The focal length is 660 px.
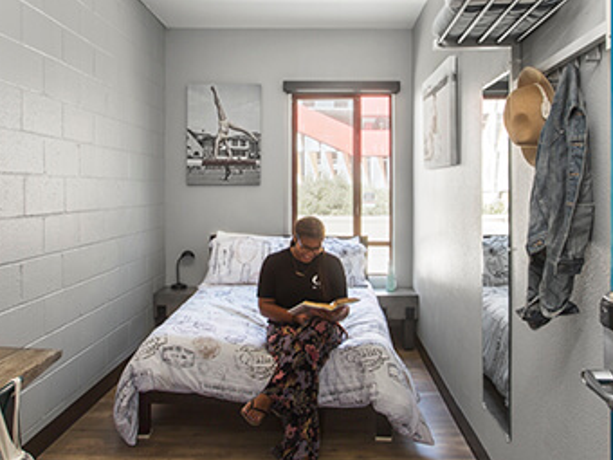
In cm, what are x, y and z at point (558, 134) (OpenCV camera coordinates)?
(66, -25, 183)

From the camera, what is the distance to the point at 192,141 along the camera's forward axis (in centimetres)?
530

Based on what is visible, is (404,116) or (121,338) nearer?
(121,338)

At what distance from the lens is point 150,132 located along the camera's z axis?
484 cm

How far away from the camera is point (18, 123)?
269 cm

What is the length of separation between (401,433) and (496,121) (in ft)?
5.00

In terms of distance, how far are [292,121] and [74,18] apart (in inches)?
94.3

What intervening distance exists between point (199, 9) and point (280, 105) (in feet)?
3.30

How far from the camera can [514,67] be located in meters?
2.47

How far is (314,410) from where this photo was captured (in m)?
3.04

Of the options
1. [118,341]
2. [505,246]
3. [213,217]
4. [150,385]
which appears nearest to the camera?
[505,246]

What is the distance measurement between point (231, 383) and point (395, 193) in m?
2.78

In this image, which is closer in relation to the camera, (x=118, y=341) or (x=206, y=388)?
(x=206, y=388)

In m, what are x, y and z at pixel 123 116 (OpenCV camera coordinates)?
(-1.19, -0.74, 4.17)

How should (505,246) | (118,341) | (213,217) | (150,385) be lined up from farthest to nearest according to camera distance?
(213,217) > (118,341) > (150,385) > (505,246)

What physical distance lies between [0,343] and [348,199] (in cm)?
351

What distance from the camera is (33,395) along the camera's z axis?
112 inches

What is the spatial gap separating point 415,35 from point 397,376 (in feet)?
10.1

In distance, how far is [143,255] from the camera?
15.3 feet

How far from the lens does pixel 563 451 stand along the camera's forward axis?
2.06 metres

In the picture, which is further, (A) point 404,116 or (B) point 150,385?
(A) point 404,116

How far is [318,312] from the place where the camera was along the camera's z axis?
3.06 metres

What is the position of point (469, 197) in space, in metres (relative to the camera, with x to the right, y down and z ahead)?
(0.79, -0.16, 3.35)
